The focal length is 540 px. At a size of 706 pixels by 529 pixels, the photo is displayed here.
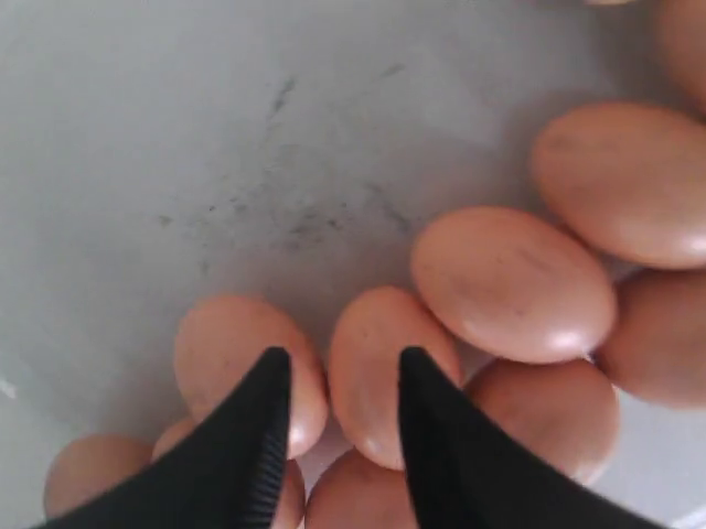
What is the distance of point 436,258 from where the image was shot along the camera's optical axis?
0.157 metres

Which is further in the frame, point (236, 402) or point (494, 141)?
point (494, 141)

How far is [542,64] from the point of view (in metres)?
0.167

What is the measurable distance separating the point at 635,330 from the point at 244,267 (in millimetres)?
124

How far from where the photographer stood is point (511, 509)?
0.064m

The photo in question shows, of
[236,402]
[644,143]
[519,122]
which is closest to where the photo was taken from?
[236,402]

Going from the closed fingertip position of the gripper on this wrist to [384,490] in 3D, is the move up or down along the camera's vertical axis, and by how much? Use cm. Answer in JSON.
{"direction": "down", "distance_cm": 4.9}

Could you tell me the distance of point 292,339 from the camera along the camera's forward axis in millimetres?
177

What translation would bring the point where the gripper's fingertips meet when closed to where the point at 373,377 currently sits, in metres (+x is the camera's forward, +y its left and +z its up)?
(0.039, -0.007, -0.007)

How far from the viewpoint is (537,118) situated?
6.76 inches

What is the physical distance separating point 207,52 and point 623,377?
0.521 feet

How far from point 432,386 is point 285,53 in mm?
117

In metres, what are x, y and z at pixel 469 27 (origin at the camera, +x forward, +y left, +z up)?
(0.166, -0.036, 0.066)

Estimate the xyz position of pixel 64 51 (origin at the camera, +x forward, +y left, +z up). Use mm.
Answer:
(174, 91, 61)

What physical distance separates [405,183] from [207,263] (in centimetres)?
7.5

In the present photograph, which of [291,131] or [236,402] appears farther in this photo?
[291,131]

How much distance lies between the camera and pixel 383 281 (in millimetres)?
190

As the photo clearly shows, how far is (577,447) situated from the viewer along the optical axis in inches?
6.26

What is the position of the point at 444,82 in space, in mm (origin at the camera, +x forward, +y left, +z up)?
(170, -29, 50)

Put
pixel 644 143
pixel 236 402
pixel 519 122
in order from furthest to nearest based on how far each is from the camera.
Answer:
pixel 519 122 > pixel 644 143 > pixel 236 402

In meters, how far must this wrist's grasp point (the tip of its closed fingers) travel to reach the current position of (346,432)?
0.055

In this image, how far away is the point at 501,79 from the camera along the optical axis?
0.169 meters

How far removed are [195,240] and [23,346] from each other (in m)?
0.082

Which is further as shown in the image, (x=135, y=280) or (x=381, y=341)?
(x=135, y=280)

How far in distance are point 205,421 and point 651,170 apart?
12.1cm

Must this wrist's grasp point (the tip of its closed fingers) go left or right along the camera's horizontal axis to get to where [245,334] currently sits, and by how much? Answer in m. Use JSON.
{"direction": "left", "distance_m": 0.033}

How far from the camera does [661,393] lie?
15.4cm
